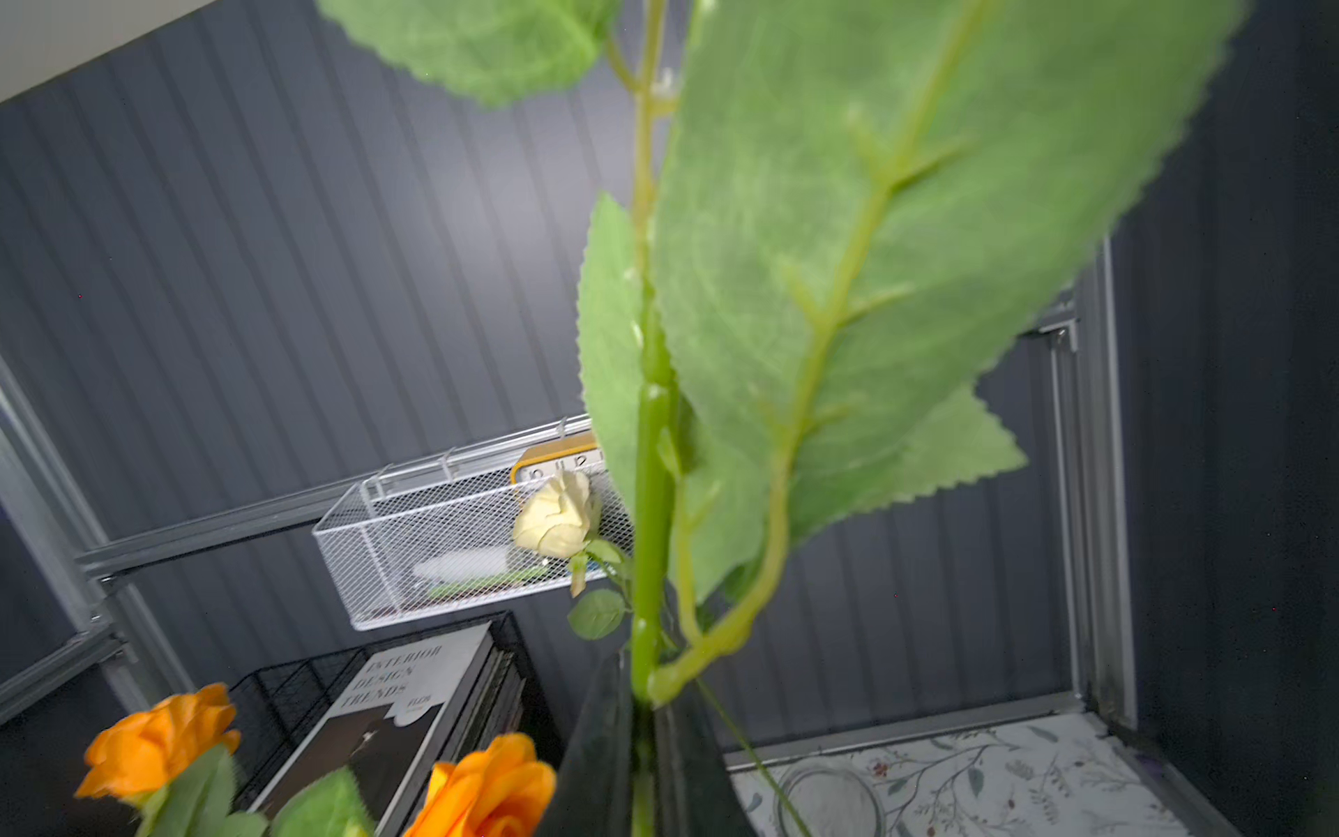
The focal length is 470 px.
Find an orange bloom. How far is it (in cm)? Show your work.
Pixel: (141, 754)
Opposite edges: (136, 713), (170, 781)
Span in the image = √((170 − 136)² + (781 − 713)²) = 76 px
Physical span ≈ 4.6 cm
Depth = focal length × physical span / span in the image = 470 × 4.6 / 76 = 28.4 cm
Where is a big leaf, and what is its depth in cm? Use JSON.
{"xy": [909, 158], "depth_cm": 4.6}
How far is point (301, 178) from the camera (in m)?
0.490
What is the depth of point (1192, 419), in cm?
39.7
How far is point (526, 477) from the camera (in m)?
0.478
